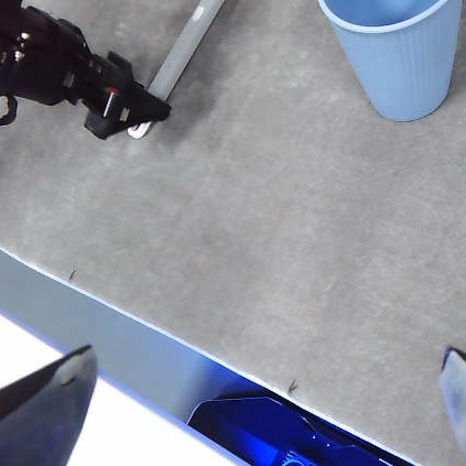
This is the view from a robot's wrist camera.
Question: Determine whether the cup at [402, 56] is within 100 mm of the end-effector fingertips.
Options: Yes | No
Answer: No

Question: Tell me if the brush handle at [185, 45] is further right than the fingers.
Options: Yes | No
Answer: No

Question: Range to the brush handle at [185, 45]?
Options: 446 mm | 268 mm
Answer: 446 mm

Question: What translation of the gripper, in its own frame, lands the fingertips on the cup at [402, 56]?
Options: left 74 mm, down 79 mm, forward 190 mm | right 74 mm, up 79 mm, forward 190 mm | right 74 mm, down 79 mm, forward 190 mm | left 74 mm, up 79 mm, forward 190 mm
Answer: right 74 mm, up 79 mm, forward 190 mm

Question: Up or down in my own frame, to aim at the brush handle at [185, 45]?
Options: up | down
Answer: up

